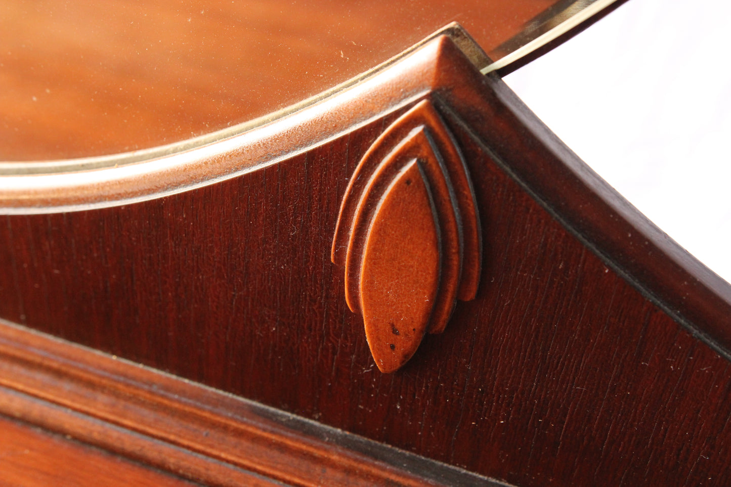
**For this image, determine the depth of the decorative wood ornament @ (409,235). I need it in cm. Tell me briefly.**
Around 20.2cm.

**From the camera, how far is pixel (514,385) in cm? Answer in a sentence.**
I'd estimate 21.4cm.

**Estimate the distance between the camera and pixel (108,188). I need it in cm. Tell me briefly.**
23.2cm.

